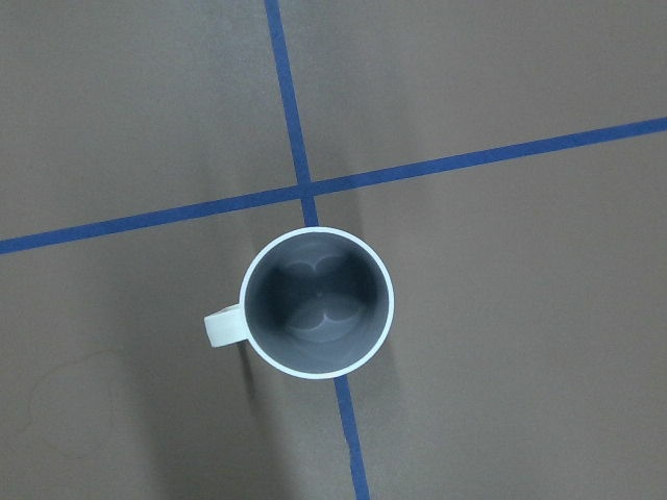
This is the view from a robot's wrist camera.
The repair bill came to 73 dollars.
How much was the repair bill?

73 dollars

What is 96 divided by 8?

12

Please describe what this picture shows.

A white mug with a handle is seen from above on a grey-brown tiled surface with blue lines crossing it.

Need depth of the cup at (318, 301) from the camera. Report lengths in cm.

35.6 cm.

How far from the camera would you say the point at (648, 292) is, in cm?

36.5 cm.

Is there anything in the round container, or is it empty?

It looks empty.

